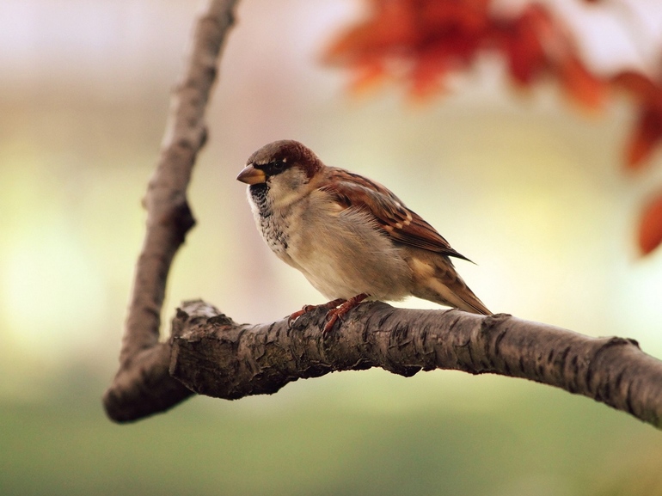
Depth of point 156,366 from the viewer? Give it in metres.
0.47 m
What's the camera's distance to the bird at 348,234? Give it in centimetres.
53 cm
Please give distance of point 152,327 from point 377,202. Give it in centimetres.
12 cm
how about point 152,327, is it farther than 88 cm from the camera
no
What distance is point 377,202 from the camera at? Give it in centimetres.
55 cm
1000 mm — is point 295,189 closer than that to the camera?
yes
